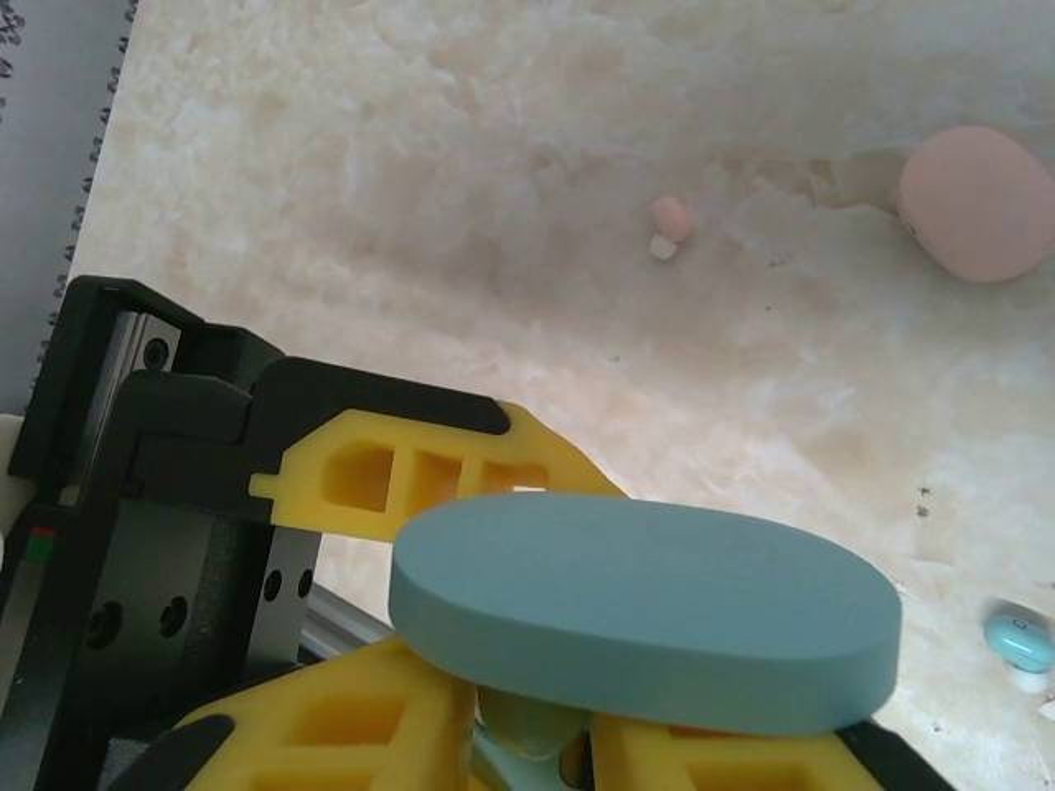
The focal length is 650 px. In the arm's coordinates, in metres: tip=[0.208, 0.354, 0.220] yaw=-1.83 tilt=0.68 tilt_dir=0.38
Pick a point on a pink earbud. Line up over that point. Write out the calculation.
Pink earbud: at (668, 223)
Spot straight below the gripper: (532, 647)
Offset right in the picture ≈ -0.025 m (measured in the arm's xy plane; from this camera angle, the point appears right of the landing spot)
Offset up in the picture ≈ 0.131 m
Picture right, in the arm's axes = (cos(yaw), sin(yaw)) = (cos(-1.83), sin(-1.83)) = (-0.256, -0.967)
Picture up, in the arm's axes = (-sin(yaw), cos(yaw)) = (0.967, -0.256)
Move = offset right · picture right + offset up · picture up = -0.025 · (-0.256, -0.967) + 0.131 · (0.967, -0.256) = (0.133, -0.009) m
Target = tip + move = (0.208, 0.354) + (0.133, -0.009) = (0.341, 0.345) m
Length of the move = √(0.133² + (-0.009)²) = 0.133 m
Lined up to begin with (within 0.02 m)? 0.133 ≥ 0.02, so no
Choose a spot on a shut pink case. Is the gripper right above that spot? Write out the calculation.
Shut pink case: at (978, 201)
Spot straight below the gripper: (532, 647)
Offset right in the picture ≈ 0.090 m
Offset up in the picture ≈ 0.117 m
Picture right, in the arm's axes = (cos(yaw), sin(yaw)) = (cos(-1.83), sin(-1.83)) = (-0.256, -0.967)
Picture up, in the arm's axes = (-sin(yaw), cos(yaw)) = (0.967, -0.256)
Move = offset right · picture right + offset up · picture up = 0.090 · (-0.256, -0.967) + 0.117 · (0.967, -0.256) = (0.090, -0.117) m
Target = tip + move = (0.208, 0.354) + (0.090, -0.117) = (0.298, 0.237) m
Length of the move = √(0.090² + (-0.117)²) = 0.148 m
Lined up (within 0.02 m)? 0.148 ≥ 0.02, so no
